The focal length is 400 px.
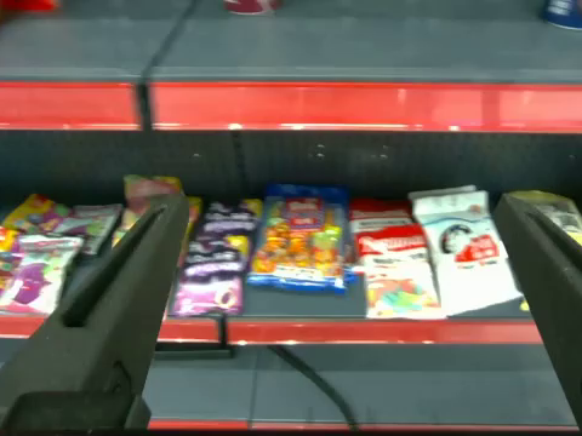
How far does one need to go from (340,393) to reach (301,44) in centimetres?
79.0

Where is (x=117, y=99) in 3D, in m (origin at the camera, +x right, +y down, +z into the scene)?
(-0.150, -0.102, 0.355)

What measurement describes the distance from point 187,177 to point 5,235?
0.35 m

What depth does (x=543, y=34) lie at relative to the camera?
15.47 inches

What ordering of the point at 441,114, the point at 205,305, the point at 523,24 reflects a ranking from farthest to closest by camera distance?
the point at 205,305 → the point at 523,24 → the point at 441,114

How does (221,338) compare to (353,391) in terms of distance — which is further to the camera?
(353,391)

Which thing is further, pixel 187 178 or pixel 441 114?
pixel 187 178

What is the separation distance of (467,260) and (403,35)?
40.4 cm

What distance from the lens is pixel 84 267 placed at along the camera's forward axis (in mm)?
734

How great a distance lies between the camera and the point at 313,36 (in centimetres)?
40.0

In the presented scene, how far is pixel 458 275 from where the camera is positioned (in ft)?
2.10

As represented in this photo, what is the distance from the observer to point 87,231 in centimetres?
77.1

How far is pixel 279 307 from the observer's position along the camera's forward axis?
64.4cm

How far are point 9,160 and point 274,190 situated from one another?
526mm

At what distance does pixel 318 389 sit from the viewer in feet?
3.03

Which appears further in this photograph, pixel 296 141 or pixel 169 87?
pixel 296 141

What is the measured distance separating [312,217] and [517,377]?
65.8cm

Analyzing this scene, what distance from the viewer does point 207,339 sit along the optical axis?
64.5 cm

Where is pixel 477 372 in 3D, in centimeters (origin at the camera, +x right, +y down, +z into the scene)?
(45.2, 37.6, 92.7)

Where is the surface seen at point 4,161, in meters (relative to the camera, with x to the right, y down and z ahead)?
(-0.564, -0.111, 0.816)

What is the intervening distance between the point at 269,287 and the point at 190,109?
0.38 m

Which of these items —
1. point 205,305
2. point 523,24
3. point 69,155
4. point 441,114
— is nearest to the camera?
point 441,114

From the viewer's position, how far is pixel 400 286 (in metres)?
0.64
